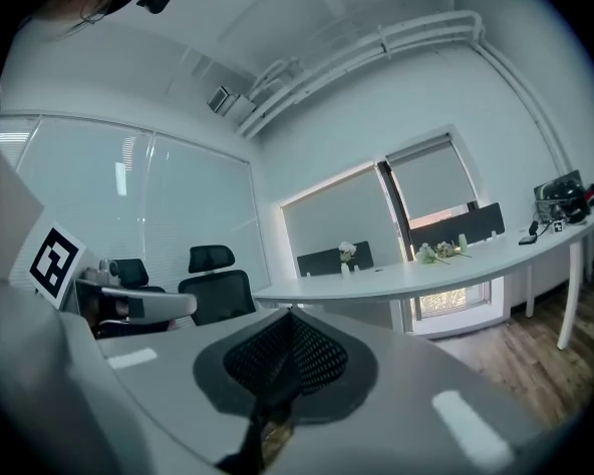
depth from camera for the spot at (204, 176)
Answer in cm. Leave out the unit. Answer: 130
Okay, the spot at (400, 193) versus the spot at (334, 233): which one's closer to the camera? Answer: spot at (400, 193)
Could you estimate how far the spot at (345, 297) is from the camera? Answer in cm. Leave out the unit. Answer: 79
